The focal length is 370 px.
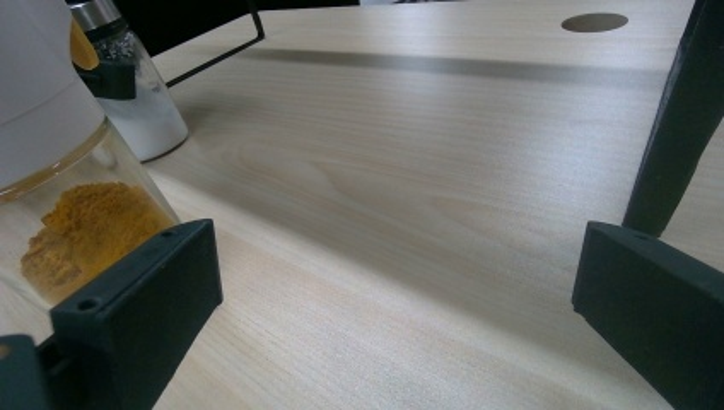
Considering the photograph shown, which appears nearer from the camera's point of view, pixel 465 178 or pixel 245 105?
pixel 465 178

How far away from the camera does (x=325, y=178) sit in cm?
24.4

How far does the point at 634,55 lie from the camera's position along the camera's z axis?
11.14 inches

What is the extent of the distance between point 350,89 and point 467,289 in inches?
9.38

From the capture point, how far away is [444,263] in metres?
0.172

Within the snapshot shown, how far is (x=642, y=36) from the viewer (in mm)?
301

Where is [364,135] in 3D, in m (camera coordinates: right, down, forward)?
(0.002, -0.051, 0.276)

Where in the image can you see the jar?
(77, 222)

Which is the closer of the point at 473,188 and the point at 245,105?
the point at 473,188

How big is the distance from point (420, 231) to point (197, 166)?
7.68 inches

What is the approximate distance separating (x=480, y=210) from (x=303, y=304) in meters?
0.101

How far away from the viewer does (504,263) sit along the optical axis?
0.543 ft

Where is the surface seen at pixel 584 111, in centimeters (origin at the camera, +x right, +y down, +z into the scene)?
(14.6, -6.1, 24.2)

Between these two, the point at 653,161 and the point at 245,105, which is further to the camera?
the point at 245,105

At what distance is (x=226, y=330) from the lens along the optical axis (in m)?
0.169

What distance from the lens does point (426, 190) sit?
0.707 ft

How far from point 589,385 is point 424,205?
0.362 ft

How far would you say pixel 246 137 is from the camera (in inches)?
12.29
